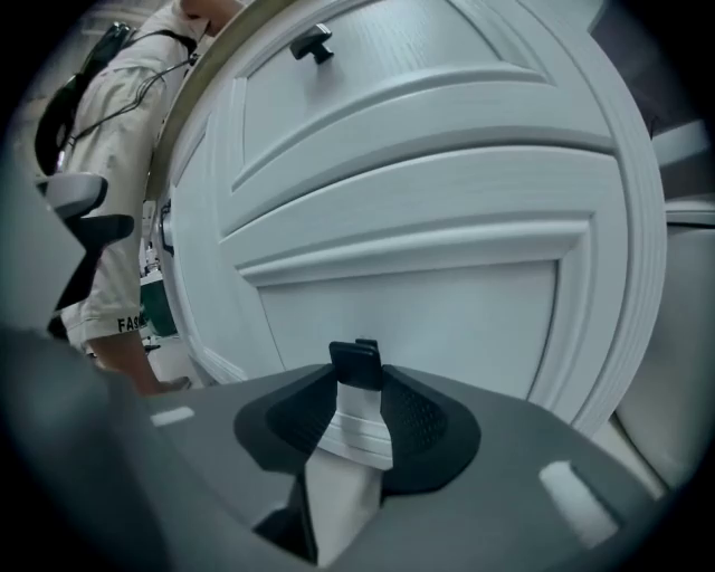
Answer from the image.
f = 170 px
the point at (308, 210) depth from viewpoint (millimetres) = 76
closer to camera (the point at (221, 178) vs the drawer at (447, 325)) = drawer at (447, 325)
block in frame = No
